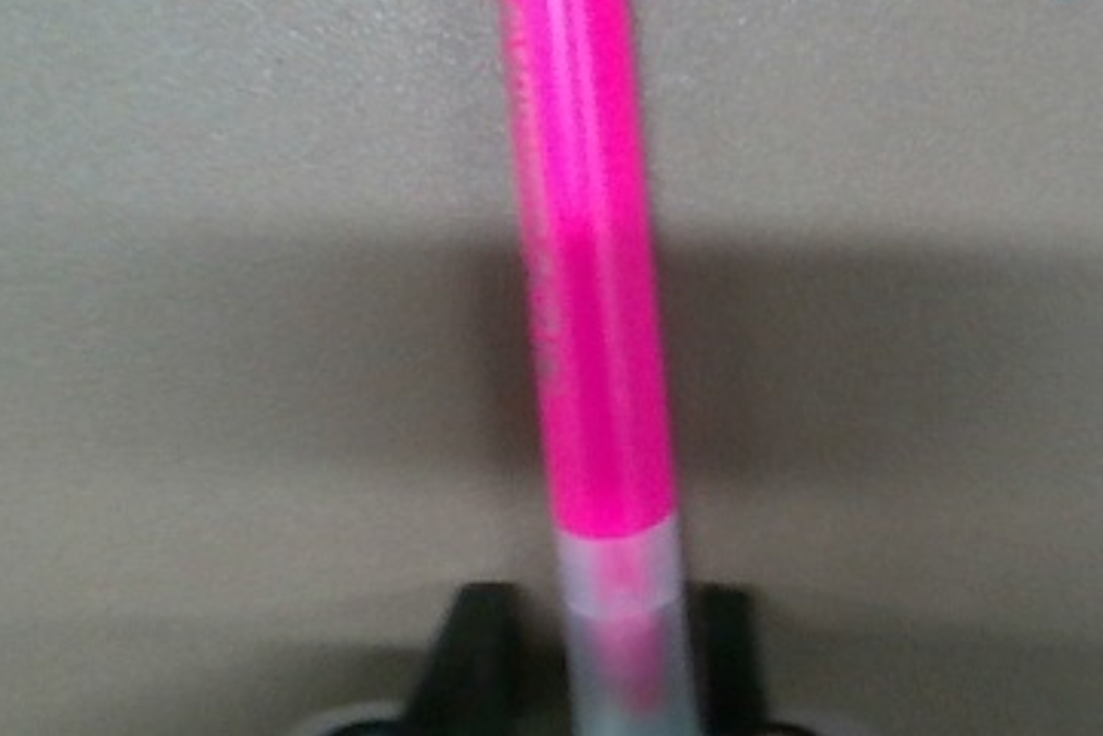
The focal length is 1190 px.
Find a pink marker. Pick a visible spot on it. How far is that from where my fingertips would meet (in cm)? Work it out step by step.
Where the fingertips would meet: pixel (604, 662), depth ~ 16.4 cm
Pink marker: pixel (585, 261), depth ~ 13.4 cm
Ahead = object depth - fingertip depth = 13.4 - 16.4 = -3.0 cm
Right of the fingertips ~ 0.0 cm
Down from the fingertips ~ -5.7 cm
Total distance = sqrt(ahead**2 + right**2 + down**2) = sqrt((-3.0)**2 + 0.0**2 + (-5.7)**2) = 6.4 cm
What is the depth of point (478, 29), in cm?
14.6
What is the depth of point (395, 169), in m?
0.147
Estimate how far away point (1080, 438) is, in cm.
15.6
